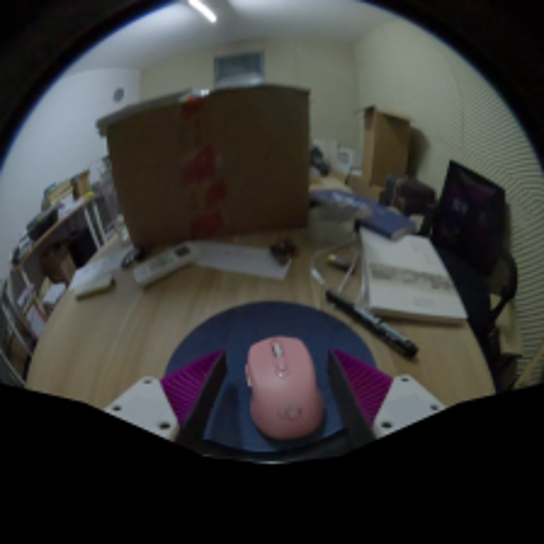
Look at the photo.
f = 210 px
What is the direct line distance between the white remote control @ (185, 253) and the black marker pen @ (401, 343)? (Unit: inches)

Approximately 14.6 inches

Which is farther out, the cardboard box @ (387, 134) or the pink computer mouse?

The cardboard box

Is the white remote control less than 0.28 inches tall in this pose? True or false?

False

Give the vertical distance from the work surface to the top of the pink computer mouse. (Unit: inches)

Approximately 2.0 inches

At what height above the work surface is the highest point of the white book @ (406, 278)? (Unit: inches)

Approximately 0.7 inches

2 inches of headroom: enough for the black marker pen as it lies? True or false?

True

